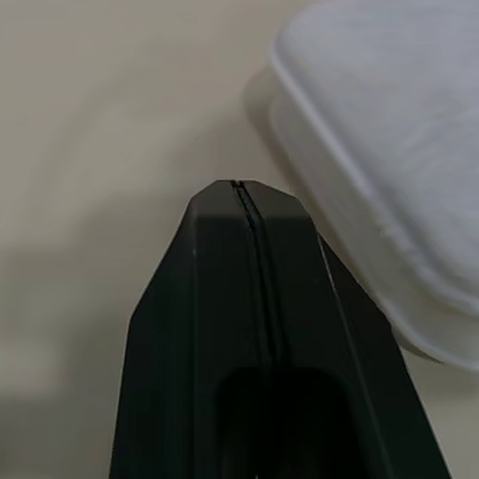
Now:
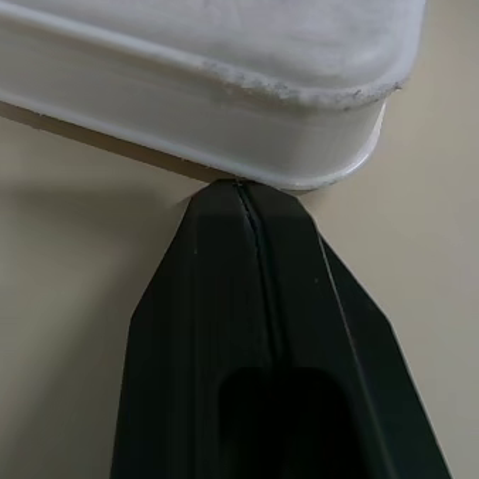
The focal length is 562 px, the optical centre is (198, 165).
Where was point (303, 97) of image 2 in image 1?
moved
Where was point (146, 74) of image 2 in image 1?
moved
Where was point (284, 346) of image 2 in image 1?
on the gripper
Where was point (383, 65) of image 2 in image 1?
moved
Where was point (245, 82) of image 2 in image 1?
moved
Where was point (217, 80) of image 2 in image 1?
moved
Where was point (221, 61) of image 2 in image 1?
moved
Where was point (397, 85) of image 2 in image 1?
moved
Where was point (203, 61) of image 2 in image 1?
moved
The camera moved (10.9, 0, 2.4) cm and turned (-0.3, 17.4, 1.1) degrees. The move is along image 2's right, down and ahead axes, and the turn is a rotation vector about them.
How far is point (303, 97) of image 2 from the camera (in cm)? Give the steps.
Same point in image 1: it moved, so can't triangulate
Depth by eye ≈ 7.7 cm
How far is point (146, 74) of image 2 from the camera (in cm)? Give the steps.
Same point in image 1: it moved, so can't triangulate
Depth by eye ≈ 8.3 cm
